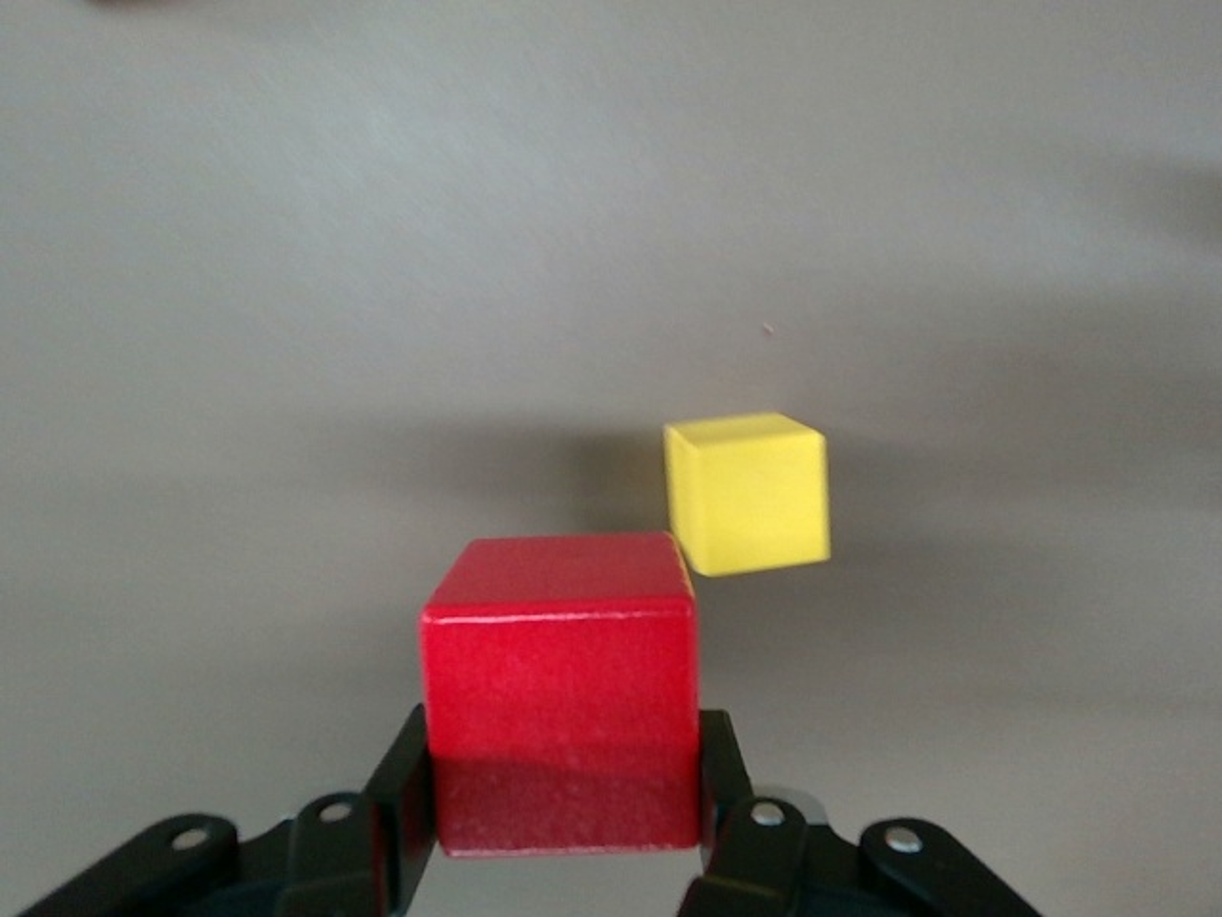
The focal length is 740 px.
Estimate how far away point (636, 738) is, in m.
0.136
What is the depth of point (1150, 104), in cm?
29.6
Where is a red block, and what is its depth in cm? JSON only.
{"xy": [558, 640], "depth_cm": 13.3}
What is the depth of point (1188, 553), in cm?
34.7
